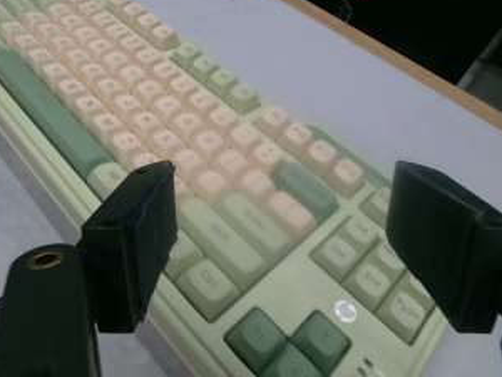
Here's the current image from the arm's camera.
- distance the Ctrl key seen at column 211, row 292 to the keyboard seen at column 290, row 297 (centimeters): 3.6
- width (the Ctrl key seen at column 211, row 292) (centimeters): 2.1
